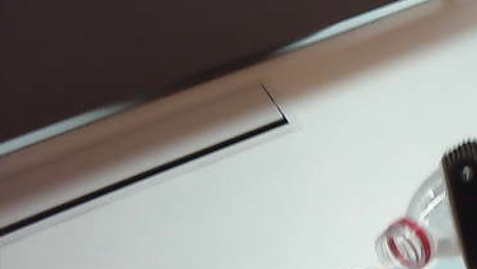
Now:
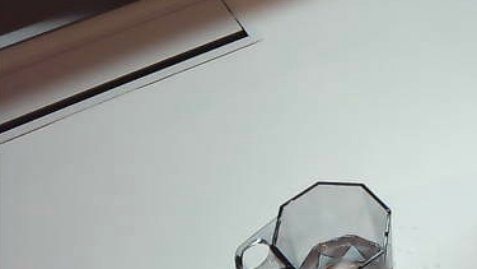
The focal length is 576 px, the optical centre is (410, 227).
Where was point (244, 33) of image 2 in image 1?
[285, 121]
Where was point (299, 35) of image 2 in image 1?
[335, 122]
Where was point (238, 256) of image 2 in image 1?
out of view
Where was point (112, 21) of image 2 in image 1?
[160, 109]
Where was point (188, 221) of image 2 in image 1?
out of view
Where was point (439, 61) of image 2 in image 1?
hidden
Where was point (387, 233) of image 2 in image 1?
out of view
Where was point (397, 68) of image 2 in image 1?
[427, 154]
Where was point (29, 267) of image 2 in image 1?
out of view
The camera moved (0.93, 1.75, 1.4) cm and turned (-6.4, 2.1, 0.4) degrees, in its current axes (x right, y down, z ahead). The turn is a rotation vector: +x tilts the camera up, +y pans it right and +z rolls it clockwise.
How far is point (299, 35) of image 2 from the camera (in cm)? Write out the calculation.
In image 1: (335, 122)
Lens distortion: small
With the camera's turn undone = (335, 122) rotated by (6.4, -2.1, -0.4) degrees = (310, 54)
Disparity in y = 54 - 35 = 19 px
Pixels from centre = 54 - 227 = -173 px
Depth = (focal length * move down - pixels from centre * move ahead) / disparity = (576 * 1.75 - (-173) * 1.4) / 19 = (1008 - (-242.2)) / 19 = 1250.2 / 19 = 65.8 cm
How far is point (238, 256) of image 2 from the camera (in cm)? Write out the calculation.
In image 1: out of view, so can't triangulate
Estimated depth ≈ 38.9 cm
